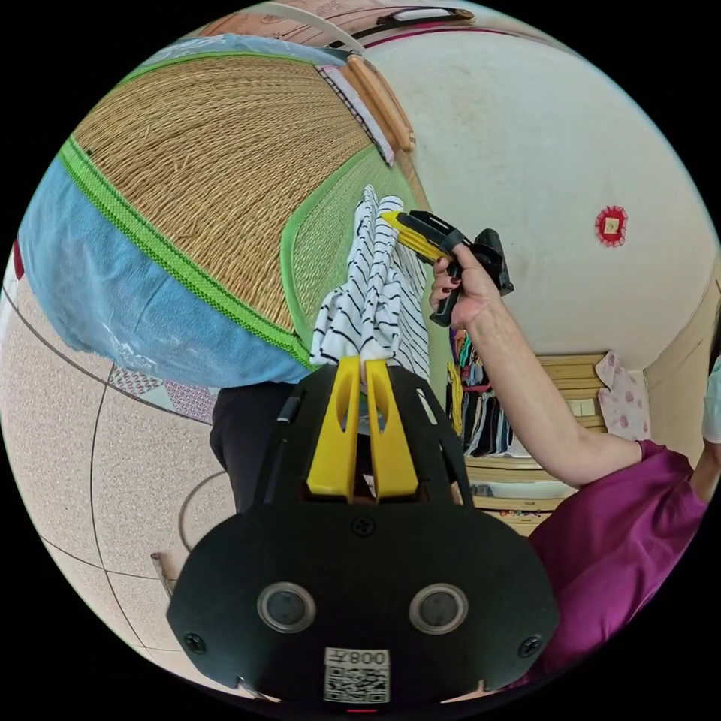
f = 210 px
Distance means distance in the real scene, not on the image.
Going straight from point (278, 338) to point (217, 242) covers 124 mm.
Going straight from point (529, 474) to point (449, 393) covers 2057 mm.
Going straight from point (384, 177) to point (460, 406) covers 1479 mm.
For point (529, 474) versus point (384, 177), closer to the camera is point (384, 177).
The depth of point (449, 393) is 1402 mm.
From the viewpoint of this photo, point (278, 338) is 227 mm away.
